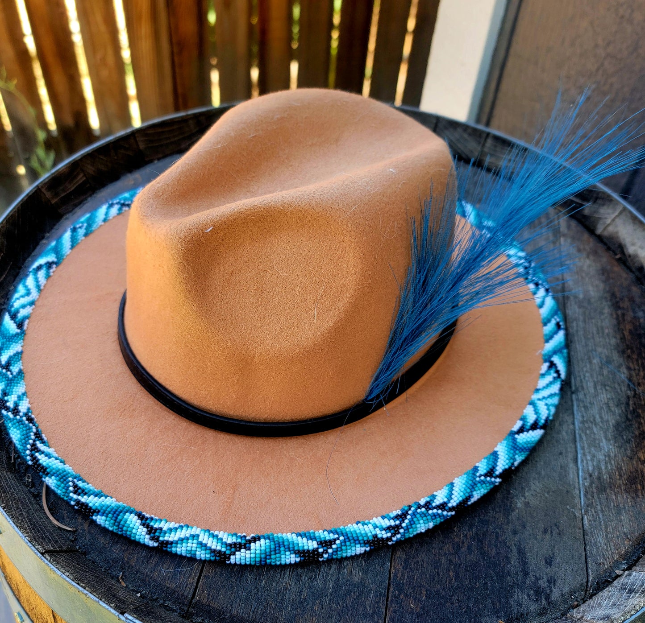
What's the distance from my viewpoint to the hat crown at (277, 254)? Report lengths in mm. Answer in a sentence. Measured from the camera, the hat crown at (277, 254) is 403 mm away.
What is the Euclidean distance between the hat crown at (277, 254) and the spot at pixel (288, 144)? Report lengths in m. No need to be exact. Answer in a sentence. The hat crown at (277, 254) and the spot at pixel (288, 144) are 0.09 m apart.
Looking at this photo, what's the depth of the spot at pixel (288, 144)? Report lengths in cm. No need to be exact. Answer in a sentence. The spot at pixel (288, 144) has a depth from the camera of 47 cm.
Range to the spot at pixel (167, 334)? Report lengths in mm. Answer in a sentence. The spot at pixel (167, 334) is at a depth of 409 mm.
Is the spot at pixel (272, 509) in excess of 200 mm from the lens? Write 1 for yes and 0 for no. 1
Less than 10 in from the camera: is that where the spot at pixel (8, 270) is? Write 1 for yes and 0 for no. 0
